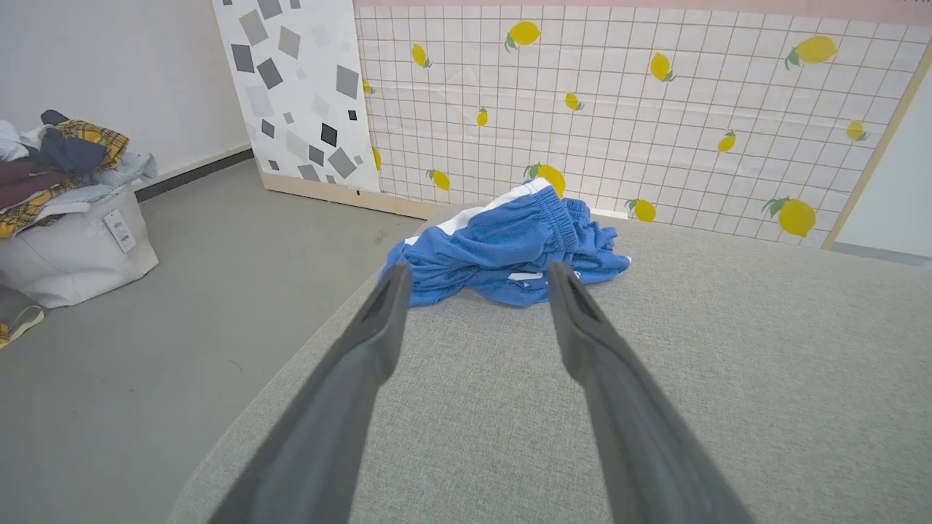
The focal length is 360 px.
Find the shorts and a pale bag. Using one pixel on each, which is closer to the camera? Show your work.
Shorts: at (510, 247), depth ≈ 30.4 cm
Pale bag: at (72, 247), depth ≈ 87.3 cm
Compare the depths: 30.4 < 87.3
Closer: shorts
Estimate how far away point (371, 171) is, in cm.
122.0
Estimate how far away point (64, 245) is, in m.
0.860
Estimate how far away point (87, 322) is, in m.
0.889
